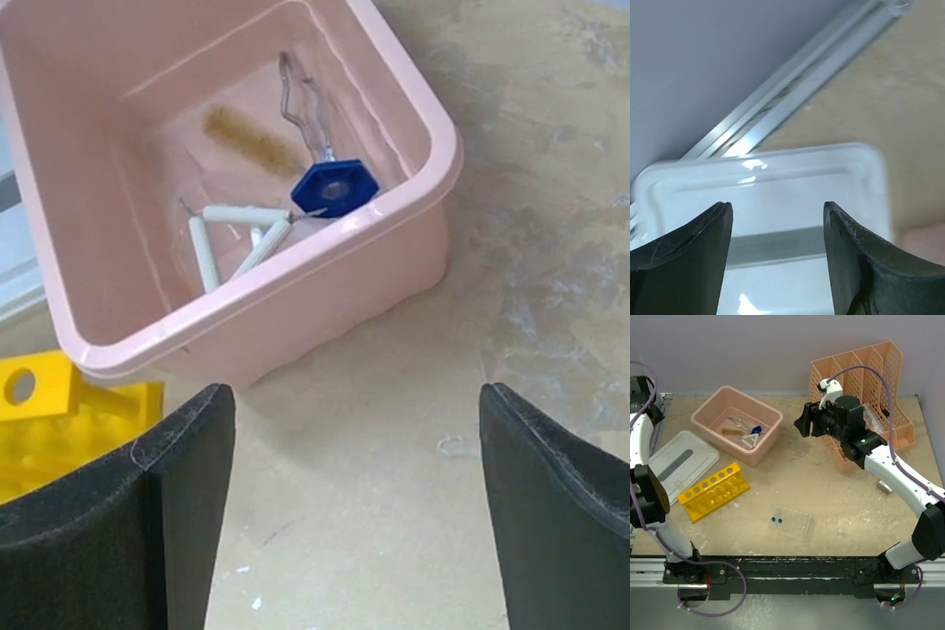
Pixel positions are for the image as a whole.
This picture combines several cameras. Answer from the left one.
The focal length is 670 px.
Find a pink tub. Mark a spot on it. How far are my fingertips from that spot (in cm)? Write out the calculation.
Where the fingertips would meet: pixel (355, 395), depth: about 15.0 cm
Pink tub: pixel (27, 163), depth: about 36.5 cm
Ahead = object depth - fingertip depth = 36.5 - 15.0 = 21.5 cm
Right of the fingertips: about -18.3 cm
Down from the fingertips: about -10.5 cm
Distance = sqrt(ahead^2 + right^2 + down^2) = sqrt(21.5^2 + (-18.3)^2 + (-10.5)^2) = 30.1 cm
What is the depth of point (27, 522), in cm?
7.3
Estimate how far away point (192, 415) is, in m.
0.119
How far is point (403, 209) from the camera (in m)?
0.295
